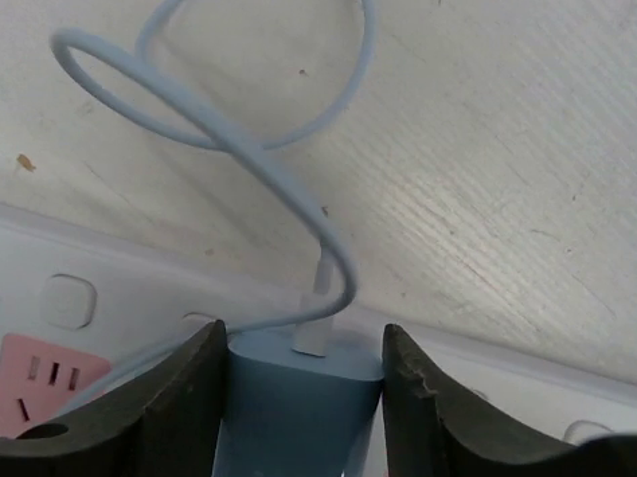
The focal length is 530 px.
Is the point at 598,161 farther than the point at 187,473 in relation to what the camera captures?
Yes

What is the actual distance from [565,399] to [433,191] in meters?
0.080

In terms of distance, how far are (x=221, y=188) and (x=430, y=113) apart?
0.253ft

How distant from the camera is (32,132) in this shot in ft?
0.612

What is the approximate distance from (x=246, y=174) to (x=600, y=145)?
12.3cm

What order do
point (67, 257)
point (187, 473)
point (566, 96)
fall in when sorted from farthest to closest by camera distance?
point (566, 96) > point (67, 257) > point (187, 473)

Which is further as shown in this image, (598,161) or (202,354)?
(598,161)

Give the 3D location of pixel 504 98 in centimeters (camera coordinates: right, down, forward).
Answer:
(6.4, -4.8, 18.3)

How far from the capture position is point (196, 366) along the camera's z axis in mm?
110

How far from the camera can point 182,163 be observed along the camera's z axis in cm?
18.6

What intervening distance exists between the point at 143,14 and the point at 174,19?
0.011m

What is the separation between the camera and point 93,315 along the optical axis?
0.522ft

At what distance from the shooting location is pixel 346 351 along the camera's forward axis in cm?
14.5

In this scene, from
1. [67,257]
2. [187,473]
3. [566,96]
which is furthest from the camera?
[566,96]

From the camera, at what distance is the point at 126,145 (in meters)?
0.186

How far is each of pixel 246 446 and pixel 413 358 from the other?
0.049 meters

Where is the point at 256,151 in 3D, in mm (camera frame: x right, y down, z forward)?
(-22, -30, 186)

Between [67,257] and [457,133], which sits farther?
[457,133]

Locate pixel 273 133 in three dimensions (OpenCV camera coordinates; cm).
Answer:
(-1.5, -3.6, 18.5)

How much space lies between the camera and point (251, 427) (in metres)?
0.128

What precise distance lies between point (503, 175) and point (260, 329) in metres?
0.100

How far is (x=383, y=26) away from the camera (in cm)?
18.2

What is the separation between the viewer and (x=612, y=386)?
0.554ft
